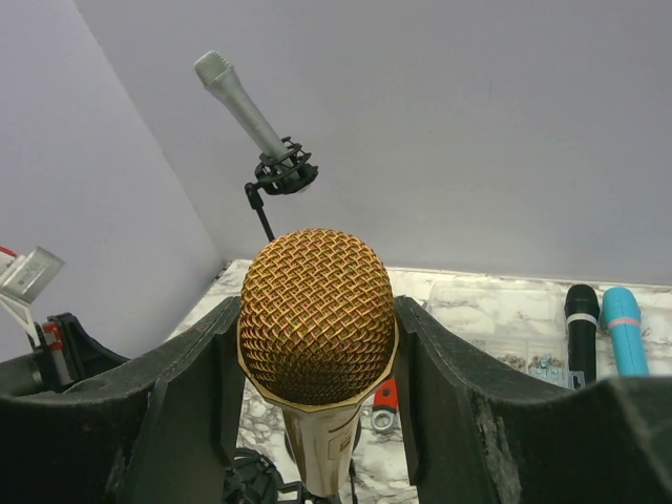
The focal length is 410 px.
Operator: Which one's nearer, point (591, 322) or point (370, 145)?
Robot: point (591, 322)
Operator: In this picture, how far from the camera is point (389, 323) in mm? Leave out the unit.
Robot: 117
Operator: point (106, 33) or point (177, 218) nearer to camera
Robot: point (106, 33)
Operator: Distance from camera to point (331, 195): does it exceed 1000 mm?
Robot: Nope
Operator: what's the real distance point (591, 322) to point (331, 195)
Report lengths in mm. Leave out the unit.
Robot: 472
